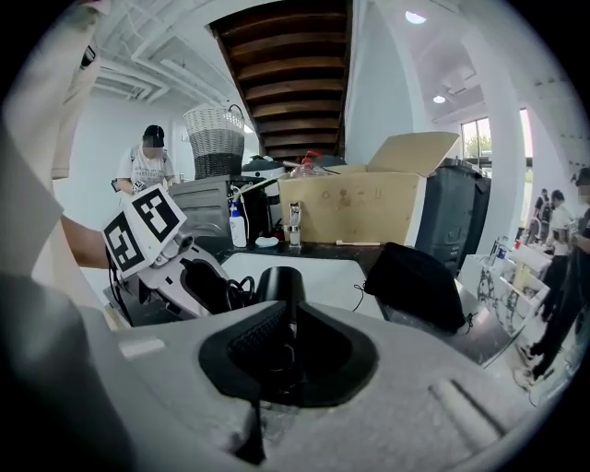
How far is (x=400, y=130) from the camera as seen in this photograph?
0.596 metres

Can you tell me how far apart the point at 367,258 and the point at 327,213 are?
206 mm

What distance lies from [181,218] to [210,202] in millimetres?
634

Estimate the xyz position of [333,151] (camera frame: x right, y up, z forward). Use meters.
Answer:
(0.666, 1.333, 2.046)

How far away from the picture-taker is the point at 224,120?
1.991 feet

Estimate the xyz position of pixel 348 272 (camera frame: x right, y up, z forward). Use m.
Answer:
(0.163, -0.114, 0.379)

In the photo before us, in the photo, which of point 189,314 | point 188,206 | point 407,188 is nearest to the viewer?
point 189,314

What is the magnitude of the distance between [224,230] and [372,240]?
73.3cm

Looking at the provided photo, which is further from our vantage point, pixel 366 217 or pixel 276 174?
pixel 276 174

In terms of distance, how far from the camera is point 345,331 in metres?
0.063

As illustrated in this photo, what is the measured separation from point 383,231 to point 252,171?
133.5 cm

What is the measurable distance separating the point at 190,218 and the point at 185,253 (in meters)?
0.755

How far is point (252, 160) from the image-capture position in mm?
1387

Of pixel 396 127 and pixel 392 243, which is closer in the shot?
pixel 392 243

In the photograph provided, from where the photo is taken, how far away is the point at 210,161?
2.171 ft

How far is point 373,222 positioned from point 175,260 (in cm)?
56.1

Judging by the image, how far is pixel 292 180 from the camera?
46.8 cm

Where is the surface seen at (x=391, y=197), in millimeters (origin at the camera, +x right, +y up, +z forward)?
(344, 123, 420)

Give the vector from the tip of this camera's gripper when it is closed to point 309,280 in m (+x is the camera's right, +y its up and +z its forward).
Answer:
(0.053, -0.076, 0.259)

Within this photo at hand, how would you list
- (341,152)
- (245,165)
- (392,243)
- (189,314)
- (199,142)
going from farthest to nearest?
1. (341,152)
2. (245,165)
3. (199,142)
4. (392,243)
5. (189,314)

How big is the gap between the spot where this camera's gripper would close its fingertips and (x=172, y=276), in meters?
0.135

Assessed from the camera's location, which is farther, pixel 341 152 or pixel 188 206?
pixel 341 152

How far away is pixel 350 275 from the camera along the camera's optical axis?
369 millimetres

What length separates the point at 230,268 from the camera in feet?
1.336

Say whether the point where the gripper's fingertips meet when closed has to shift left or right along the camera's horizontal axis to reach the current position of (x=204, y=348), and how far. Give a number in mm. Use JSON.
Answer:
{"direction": "left", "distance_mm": 31}

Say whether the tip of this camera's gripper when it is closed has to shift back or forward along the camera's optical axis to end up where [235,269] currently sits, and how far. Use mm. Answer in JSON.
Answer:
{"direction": "forward", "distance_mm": 297}

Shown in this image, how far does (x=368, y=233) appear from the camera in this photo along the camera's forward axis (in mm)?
496
